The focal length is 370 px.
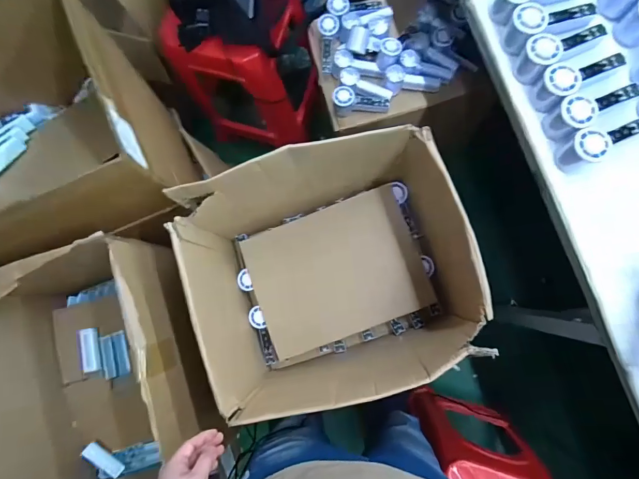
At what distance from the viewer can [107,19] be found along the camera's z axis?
1419mm

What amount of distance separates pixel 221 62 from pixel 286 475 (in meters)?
0.986

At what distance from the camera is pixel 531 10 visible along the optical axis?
2.074 feet

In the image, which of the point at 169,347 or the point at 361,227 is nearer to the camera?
the point at 169,347

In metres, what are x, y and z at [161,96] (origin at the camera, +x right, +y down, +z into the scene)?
(-0.581, -0.523, 1.407)

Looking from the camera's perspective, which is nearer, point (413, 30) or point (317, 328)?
point (317, 328)

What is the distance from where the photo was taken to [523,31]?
627mm

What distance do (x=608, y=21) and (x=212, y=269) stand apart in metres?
0.895

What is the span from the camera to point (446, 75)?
105.7 centimetres

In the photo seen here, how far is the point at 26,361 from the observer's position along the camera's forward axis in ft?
2.737

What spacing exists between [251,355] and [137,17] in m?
1.056

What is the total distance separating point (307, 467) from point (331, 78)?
0.982 meters

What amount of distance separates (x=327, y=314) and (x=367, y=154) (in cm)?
36.8

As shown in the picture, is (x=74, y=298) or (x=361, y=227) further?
(x=74, y=298)

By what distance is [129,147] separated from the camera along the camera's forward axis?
68.1 cm

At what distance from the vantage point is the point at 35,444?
2.693 ft

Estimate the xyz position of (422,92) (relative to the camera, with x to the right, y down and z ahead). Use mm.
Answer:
(291, -412, 1051)

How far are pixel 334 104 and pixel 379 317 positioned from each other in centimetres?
58.4

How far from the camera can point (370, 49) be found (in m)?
1.037

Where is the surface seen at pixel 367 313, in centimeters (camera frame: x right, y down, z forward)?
(11.3, 17.4, 85.5)

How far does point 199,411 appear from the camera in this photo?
2.656ft

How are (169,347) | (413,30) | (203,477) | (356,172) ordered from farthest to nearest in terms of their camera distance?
(413,30)
(356,172)
(169,347)
(203,477)

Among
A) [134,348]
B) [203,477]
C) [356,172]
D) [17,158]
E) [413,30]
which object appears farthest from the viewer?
[413,30]
